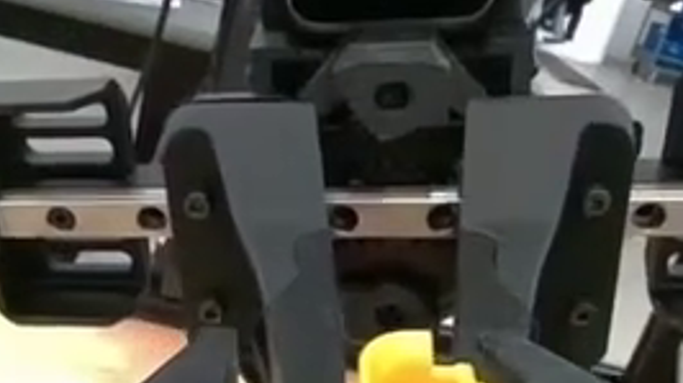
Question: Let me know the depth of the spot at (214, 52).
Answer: 576 millimetres

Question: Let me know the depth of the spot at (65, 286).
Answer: 192 millimetres

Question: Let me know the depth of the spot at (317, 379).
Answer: 115 millimetres

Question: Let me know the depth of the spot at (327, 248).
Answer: 138 millimetres

